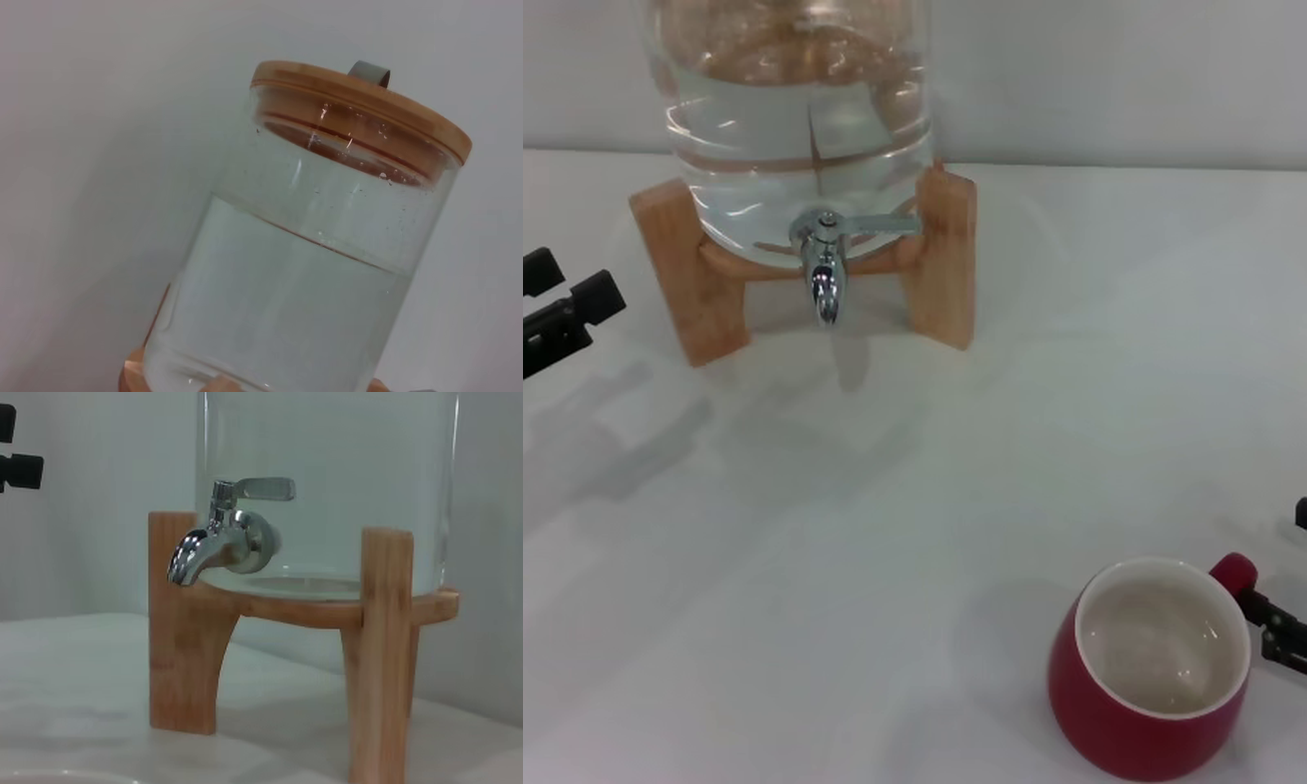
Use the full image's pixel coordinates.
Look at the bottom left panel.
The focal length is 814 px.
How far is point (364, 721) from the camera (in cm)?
42.3
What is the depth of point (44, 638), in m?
0.793
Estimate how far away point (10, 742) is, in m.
0.517
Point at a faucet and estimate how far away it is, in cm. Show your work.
Pixel: (229, 535)
Endpoints: (208, 518), (272, 556)
Apparent size = sqrt((272 - 208)^2 + (556 - 518)^2) = 74 px
Real size: about 4.0 cm
Depth = focal length * real size / apparent size = 814 * 4.0 / 74 = 44.0 cm
